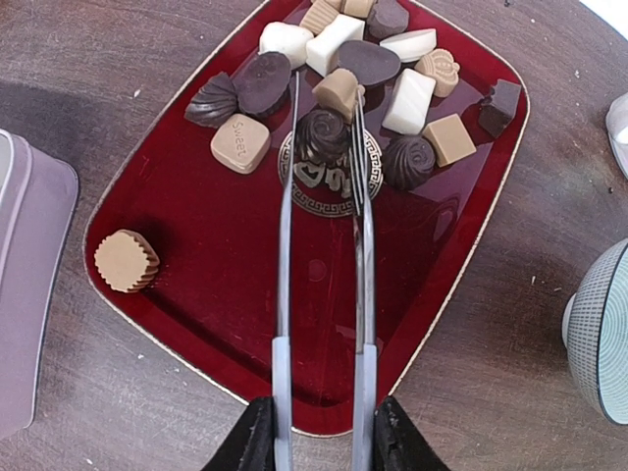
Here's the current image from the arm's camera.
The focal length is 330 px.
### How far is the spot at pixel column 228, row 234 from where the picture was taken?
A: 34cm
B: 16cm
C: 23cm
B

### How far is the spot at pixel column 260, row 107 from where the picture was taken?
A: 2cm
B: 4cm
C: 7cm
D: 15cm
D

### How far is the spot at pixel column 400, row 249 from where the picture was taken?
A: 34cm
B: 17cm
B

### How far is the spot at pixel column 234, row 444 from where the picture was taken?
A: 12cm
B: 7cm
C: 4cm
B

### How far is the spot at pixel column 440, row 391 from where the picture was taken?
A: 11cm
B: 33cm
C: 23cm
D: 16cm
D

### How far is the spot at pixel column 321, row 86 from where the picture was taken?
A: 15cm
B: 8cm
A

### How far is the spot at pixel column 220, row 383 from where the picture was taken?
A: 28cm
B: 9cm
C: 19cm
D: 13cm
D

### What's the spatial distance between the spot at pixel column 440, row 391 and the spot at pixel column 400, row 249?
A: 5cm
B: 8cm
B

